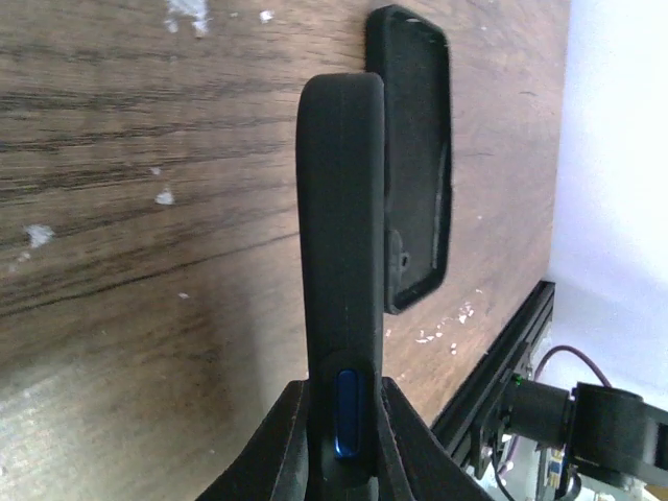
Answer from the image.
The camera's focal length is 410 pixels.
How far is the empty black phone case @ x=418, y=157 from point x=142, y=167 (metres)? Reply in plain English.
Somewhere around 0.154 meters.

How far is point x=135, y=221 from point x=48, y=366 (metres)? Reply in plain English.
Somewhere around 0.041 meters.

How far is point x=175, y=210 from point x=457, y=451 (metres)? Reply in plain English.
Somewhere around 0.346 meters.

How far is point x=113, y=42 from point x=367, y=408 (metres)? Reply in plain English.
Somewhere around 0.106 meters.

The empty black phone case @ x=418, y=157 and point x=175, y=210: which of them is farther from the lens? Reply in plain English.
The empty black phone case @ x=418, y=157 is farther.

At what distance from the camera does point x=48, y=366 appear (metres)? Reply in plain English.
About 0.098 meters from the camera.

